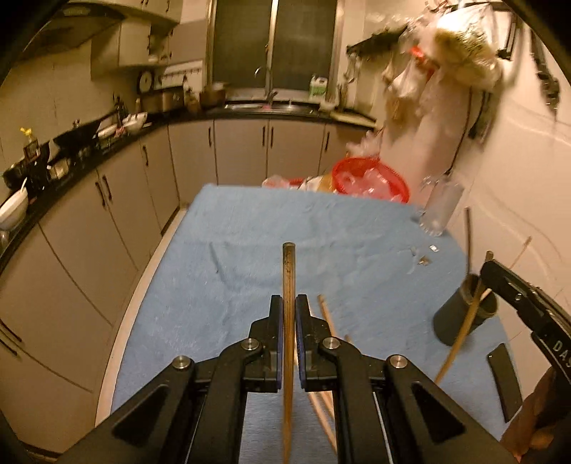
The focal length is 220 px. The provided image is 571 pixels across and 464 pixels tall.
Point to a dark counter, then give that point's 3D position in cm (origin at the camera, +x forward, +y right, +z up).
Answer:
(107, 157), at (70.2, -82.0, 40.4)

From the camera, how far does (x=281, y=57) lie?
1.370 m

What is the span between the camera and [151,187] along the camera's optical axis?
1176 mm

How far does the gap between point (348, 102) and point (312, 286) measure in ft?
5.940

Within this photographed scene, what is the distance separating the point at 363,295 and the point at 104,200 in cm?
108.3

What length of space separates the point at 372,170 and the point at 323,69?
1.397 metres

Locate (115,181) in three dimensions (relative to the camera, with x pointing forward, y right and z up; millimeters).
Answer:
(802, -830, 311)

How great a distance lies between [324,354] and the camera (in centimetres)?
7.3

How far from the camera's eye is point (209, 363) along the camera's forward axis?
7.2 cm

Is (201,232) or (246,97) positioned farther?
(246,97)

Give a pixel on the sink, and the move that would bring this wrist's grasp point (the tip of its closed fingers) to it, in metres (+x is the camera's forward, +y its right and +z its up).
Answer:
(264,105), offset (1.247, -0.149, 1.061)

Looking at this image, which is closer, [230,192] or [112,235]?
[230,192]

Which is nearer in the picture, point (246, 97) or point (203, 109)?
point (203, 109)

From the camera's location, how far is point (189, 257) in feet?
1.176

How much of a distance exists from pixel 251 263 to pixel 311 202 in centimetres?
24.2

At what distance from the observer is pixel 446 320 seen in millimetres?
257

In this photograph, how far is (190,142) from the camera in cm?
130.7

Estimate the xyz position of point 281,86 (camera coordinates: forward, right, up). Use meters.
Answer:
(1.559, -0.027, 1.392)

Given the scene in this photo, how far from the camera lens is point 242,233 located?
1.374 feet
